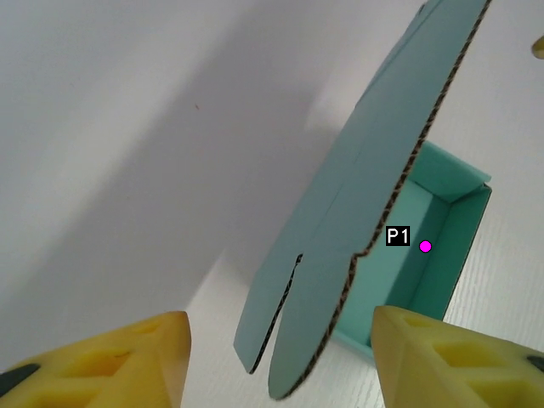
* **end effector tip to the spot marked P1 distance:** 8.1 in
